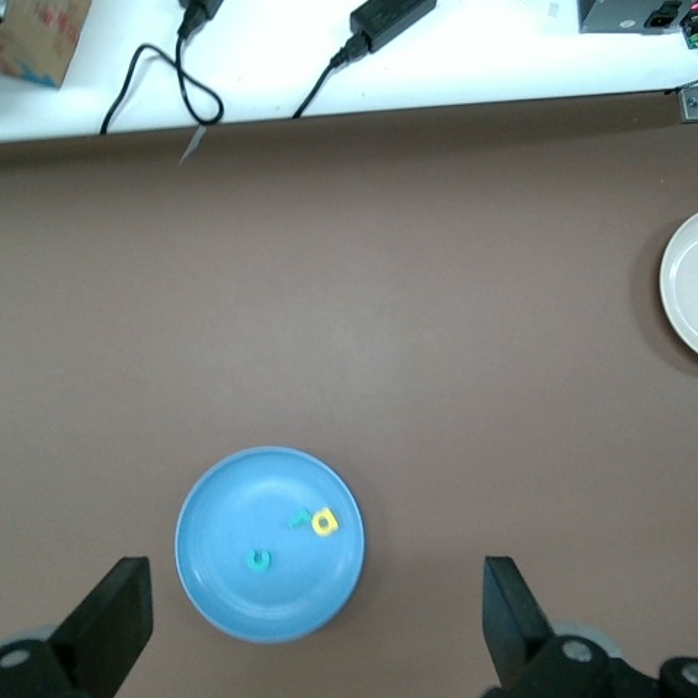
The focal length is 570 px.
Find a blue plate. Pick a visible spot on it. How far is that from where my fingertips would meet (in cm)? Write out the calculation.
Where the fingertips would meet: pixel (319, 568), depth ≈ 16.4 cm
Blue plate: pixel (271, 524), depth ≈ 60.7 cm
Ahead = object depth - fingertip depth = 60.7 - 16.4 = 44.3 cm
Right of the fingertips ≈ -8.0 cm
Down from the fingertips ≈ 12.0 cm
Total distance = √(ahead² + right² + down²) = √(44.3² + (-8.0)² + 12.0²) = 46.6 cm
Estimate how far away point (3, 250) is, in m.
0.649
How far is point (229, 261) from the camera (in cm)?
65.1
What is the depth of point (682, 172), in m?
0.673
